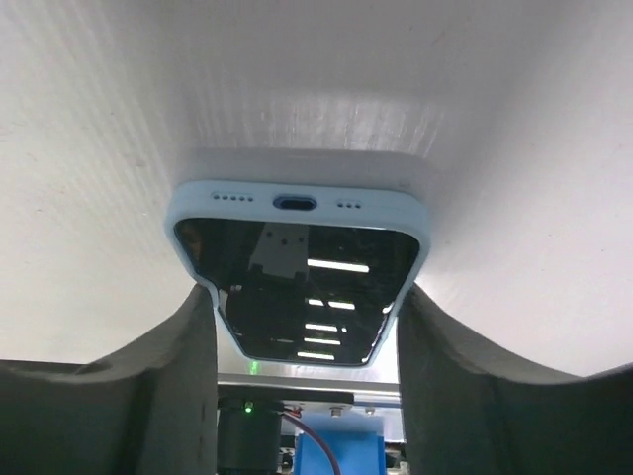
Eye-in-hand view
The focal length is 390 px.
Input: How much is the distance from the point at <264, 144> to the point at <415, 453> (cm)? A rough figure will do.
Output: approx. 9 cm
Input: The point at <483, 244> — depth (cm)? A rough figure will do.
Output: approx. 12 cm
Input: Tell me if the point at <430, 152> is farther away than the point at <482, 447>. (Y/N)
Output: Y
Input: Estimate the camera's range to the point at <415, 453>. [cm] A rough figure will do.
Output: approx. 10 cm
